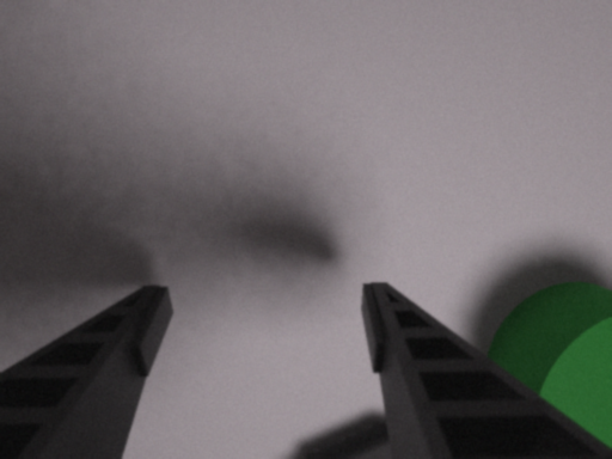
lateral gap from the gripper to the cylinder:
Right 3.4 inches.
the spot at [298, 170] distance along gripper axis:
1.0 inches.
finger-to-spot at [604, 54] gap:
5.2 inches.
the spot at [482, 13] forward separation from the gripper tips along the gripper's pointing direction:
1.9 inches.
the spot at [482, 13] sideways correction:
Right 2.6 inches.
